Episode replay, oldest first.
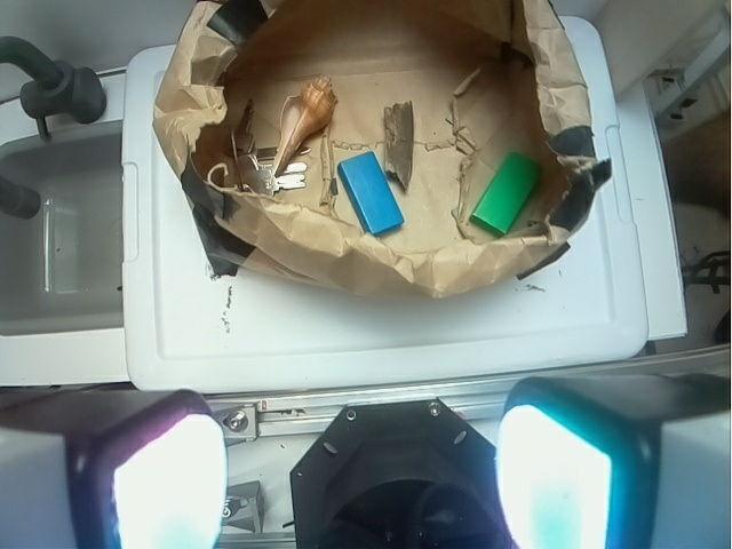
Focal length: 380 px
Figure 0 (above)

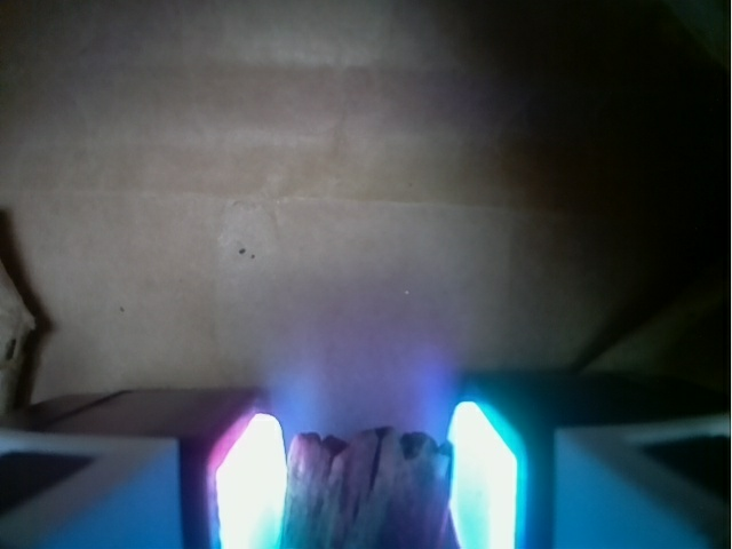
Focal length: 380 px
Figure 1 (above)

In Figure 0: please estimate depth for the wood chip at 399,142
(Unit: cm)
32.0 centimetres or so.
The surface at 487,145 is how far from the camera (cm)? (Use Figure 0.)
I'd estimate 31.7 centimetres.
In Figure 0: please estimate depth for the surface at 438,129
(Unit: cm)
Roughly 32.2 centimetres.
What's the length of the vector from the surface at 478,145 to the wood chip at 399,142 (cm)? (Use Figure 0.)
About 6.7 centimetres.
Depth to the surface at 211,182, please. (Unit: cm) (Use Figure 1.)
The surface at 211,182 sits about 9.6 centimetres away.
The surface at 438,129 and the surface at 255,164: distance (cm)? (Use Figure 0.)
They're about 15.9 centimetres apart.
